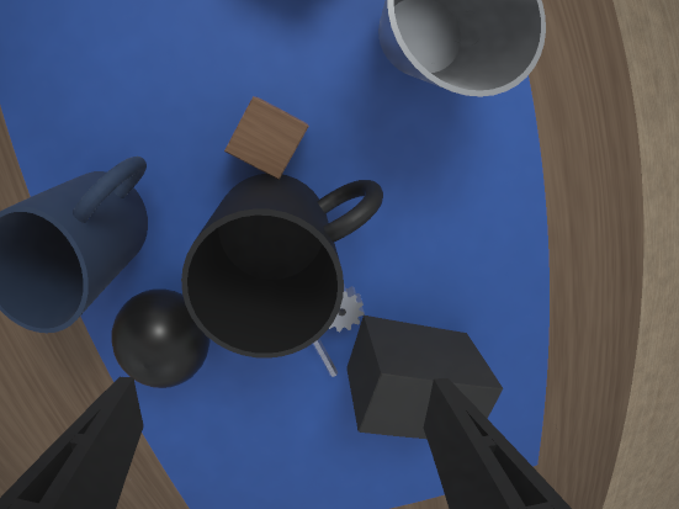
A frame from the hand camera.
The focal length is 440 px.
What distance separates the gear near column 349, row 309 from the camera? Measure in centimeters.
approx. 31.5 cm
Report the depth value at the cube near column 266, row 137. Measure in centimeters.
approx. 24.8 cm
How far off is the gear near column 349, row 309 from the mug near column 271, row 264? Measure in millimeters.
approx. 65 mm
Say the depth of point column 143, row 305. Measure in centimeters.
approx. 26.3 cm
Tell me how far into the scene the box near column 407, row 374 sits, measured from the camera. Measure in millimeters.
approx. 268 mm
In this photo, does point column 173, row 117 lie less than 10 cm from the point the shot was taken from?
nope
